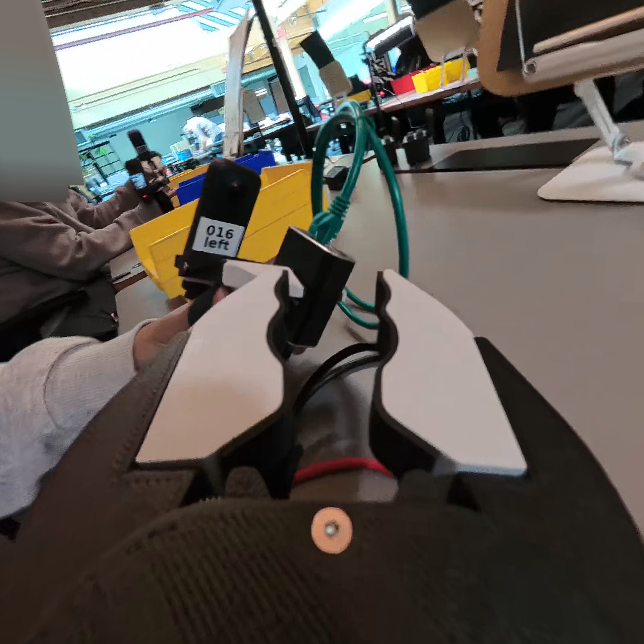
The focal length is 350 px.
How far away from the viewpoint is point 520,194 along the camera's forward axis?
1.365ft

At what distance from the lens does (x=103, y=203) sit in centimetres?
123.1

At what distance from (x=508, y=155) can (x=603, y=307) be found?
1.400ft

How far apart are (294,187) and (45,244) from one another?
0.74 m

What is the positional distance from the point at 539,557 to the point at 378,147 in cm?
18.4

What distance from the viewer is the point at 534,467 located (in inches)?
2.55

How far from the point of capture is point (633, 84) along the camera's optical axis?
156.3 centimetres

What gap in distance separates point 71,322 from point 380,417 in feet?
3.71

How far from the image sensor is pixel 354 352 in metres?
0.28

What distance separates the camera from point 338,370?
27.6 cm

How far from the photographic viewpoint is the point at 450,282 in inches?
12.61

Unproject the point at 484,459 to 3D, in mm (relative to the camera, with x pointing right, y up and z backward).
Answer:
(31, -25, -66)

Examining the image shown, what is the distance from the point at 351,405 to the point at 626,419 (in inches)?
5.97

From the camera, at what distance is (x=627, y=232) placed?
28.4 centimetres

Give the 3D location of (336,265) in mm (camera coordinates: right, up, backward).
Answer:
(9, 32, -187)

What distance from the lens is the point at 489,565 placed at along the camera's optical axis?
0.05 metres

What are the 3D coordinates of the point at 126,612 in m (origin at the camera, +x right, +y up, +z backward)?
(-0.024, -0.035, -0.047)
